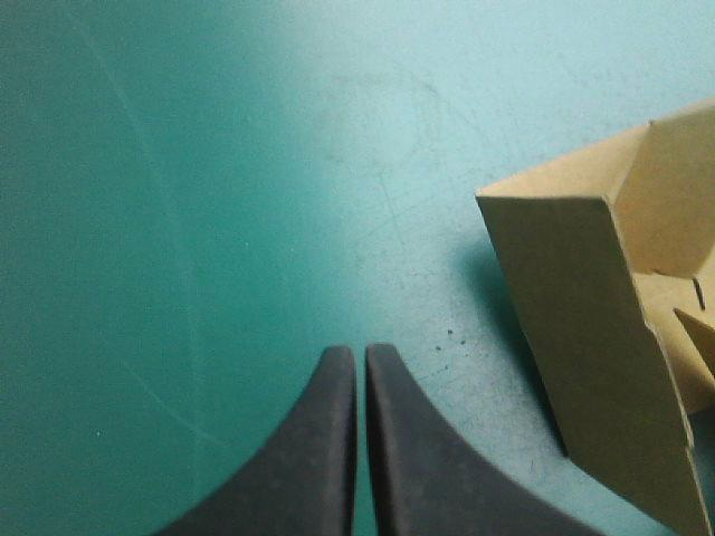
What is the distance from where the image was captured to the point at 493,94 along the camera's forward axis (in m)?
0.402

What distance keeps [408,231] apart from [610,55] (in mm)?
196

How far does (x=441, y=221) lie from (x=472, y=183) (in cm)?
3.5

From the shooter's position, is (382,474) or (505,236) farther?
(505,236)

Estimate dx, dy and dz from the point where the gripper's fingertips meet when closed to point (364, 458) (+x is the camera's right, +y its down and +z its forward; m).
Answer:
(0.006, 0.108, 0.234)

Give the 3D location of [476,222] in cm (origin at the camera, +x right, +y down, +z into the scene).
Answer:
(8.5, -1.2, 38.1)

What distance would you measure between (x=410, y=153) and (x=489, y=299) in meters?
0.117

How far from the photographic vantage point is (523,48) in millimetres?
409

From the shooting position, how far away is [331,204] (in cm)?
39.0

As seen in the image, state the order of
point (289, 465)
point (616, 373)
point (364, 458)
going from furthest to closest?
point (364, 458) > point (616, 373) > point (289, 465)

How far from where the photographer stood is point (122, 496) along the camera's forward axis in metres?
0.353

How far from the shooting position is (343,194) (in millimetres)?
392

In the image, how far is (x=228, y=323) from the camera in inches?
14.79

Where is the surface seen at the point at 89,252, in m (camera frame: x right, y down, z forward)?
(-0.183, 0.009, 0.387)

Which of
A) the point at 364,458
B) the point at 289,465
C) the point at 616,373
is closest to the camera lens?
the point at 289,465

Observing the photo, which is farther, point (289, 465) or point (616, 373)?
point (616, 373)

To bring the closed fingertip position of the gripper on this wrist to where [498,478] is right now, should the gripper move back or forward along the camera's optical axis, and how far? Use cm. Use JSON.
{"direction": "back", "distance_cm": 5.1}

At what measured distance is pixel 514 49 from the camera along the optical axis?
16.11 inches

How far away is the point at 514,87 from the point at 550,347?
0.198m

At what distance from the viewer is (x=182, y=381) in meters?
0.368

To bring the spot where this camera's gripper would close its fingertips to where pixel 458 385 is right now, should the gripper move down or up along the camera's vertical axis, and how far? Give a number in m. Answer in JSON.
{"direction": "down", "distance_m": 0.063}

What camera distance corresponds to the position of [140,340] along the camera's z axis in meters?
0.375

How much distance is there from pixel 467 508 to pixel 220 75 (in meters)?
0.404

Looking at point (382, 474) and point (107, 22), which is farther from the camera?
point (107, 22)

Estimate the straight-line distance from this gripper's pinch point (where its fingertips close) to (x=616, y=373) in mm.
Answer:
180

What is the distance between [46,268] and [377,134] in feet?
0.818

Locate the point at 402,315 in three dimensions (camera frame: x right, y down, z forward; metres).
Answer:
(0.033, 0.050, 0.370)
